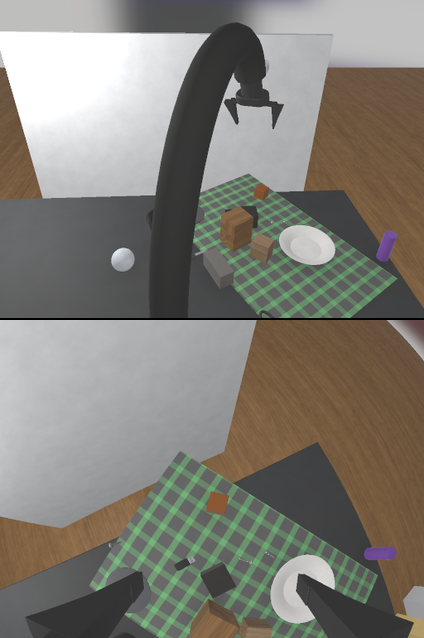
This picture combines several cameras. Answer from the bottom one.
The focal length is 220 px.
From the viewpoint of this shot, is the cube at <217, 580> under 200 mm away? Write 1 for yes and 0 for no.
0
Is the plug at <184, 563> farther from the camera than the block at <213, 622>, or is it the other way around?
The plug
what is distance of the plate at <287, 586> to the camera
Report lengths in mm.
389 mm
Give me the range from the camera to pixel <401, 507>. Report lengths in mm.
1325 mm
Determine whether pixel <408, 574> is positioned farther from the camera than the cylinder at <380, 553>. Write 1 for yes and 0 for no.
1
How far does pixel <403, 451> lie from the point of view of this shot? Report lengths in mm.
1482 mm
